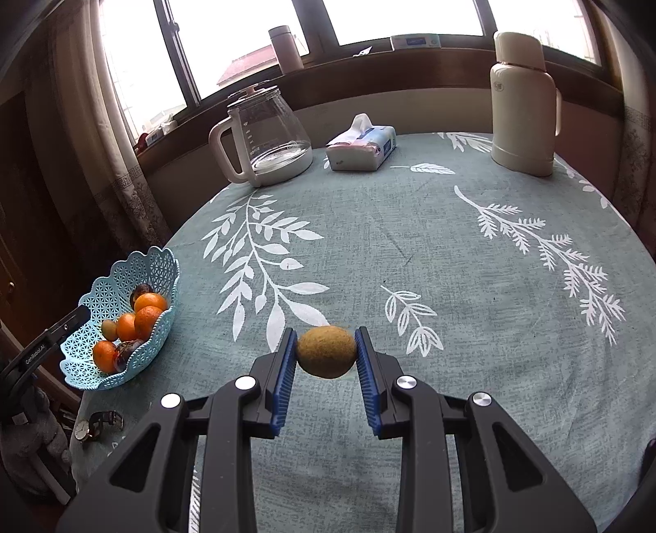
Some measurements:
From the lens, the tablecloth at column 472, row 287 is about 19cm away.
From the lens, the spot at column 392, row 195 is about 32cm away.
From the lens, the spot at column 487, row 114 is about 48cm away.
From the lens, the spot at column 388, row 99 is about 53cm away.
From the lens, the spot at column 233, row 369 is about 19cm away.
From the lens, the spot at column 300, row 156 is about 47cm away.
